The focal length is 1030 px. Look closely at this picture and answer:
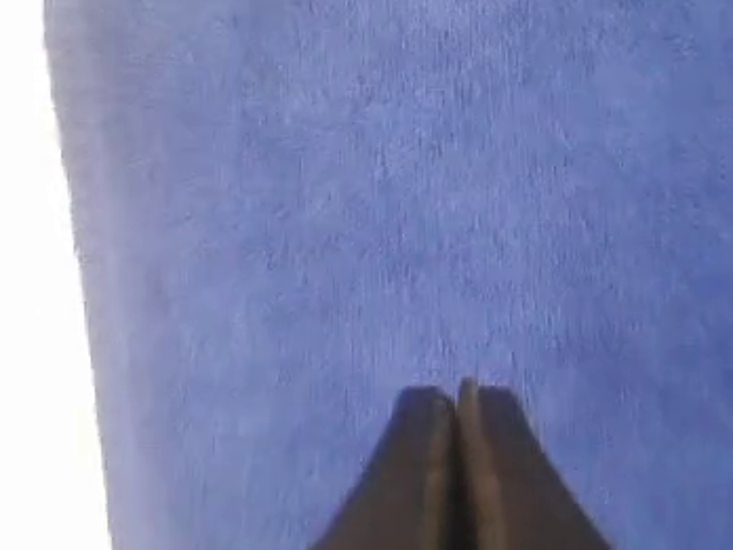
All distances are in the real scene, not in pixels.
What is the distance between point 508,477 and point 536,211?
0.110 meters

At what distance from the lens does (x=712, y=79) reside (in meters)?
0.196

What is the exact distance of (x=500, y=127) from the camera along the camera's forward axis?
20.0cm

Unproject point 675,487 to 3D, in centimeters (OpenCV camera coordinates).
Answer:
(5.8, 4.0, 19.4)

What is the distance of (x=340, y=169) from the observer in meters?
0.202

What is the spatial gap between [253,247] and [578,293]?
0.208 ft

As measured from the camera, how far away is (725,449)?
0.194 meters

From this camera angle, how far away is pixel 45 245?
211 millimetres

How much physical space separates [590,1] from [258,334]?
0.302ft

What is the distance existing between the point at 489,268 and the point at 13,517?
0.103 metres

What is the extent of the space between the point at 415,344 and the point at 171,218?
54 millimetres

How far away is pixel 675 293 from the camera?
0.195 meters

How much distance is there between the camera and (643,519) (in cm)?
19.5

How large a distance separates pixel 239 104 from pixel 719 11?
3.79 inches

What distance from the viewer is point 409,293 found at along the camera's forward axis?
0.200m

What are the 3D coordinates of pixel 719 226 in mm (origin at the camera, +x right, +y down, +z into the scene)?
(68, -9, 195)

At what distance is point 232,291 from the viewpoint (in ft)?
0.668

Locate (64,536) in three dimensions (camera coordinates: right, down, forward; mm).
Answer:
(-57, 49, 209)
